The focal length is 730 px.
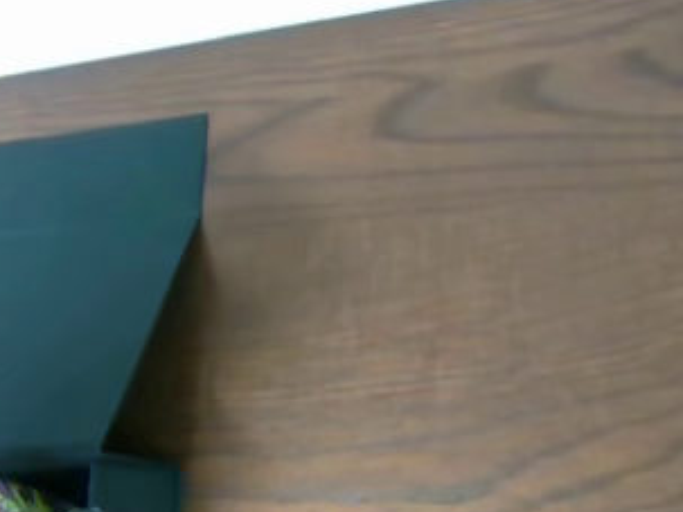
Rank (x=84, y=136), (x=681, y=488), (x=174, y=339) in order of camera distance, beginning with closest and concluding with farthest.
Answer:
(x=681, y=488)
(x=174, y=339)
(x=84, y=136)

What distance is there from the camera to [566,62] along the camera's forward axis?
0.468 m

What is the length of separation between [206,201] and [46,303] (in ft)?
0.385

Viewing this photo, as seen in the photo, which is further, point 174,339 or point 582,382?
point 174,339

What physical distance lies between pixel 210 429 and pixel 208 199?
0.510 ft

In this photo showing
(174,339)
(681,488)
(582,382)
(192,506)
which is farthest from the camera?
(174,339)

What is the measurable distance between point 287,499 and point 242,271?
0.486ft

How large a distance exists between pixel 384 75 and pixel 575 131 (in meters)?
0.138

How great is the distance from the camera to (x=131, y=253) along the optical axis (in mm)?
504

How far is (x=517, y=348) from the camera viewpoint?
1.359ft

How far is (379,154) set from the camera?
488 mm

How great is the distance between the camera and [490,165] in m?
0.460

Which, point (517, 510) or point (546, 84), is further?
point (546, 84)

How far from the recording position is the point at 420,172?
47.4 centimetres

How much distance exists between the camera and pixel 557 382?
1.314 ft

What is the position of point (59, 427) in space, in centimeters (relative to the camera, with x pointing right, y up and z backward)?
(-14.5, -9.1, -40.8)

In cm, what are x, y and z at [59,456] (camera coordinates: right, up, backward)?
(-14.1, -10.3, -39.6)

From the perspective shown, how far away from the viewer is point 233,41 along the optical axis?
56.0cm

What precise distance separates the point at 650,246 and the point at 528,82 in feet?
0.452

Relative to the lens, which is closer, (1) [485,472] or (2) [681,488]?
(2) [681,488]

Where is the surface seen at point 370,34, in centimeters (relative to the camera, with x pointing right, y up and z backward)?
(2.3, 15.4, -52.4)

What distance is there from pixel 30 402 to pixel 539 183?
317 mm

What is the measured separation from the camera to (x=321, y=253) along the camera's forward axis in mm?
477
